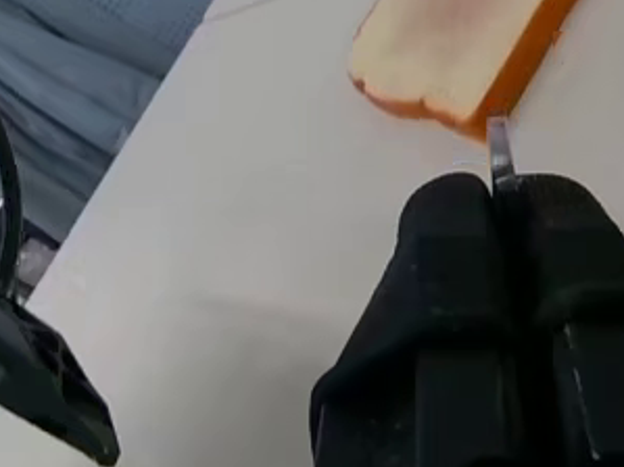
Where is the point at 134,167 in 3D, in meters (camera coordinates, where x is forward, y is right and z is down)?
(0.606, -0.126, -0.048)

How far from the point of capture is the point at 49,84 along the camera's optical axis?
4.445ft

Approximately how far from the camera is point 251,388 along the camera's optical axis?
32.5cm

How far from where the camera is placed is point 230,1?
2.090ft

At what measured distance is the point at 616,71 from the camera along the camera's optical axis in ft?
0.811

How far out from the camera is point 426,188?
0.091m

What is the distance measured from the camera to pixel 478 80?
284 mm

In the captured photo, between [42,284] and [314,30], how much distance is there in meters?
0.300

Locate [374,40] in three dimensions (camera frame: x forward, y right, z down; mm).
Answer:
(365, 28, -87)

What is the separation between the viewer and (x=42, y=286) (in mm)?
632

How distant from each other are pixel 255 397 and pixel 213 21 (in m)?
0.397

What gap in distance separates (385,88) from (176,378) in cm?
15.8

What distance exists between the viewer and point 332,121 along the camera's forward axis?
39.0 cm

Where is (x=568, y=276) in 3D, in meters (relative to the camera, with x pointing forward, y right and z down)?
(0.069, 0.022, 0.004)

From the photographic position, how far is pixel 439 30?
0.324 meters
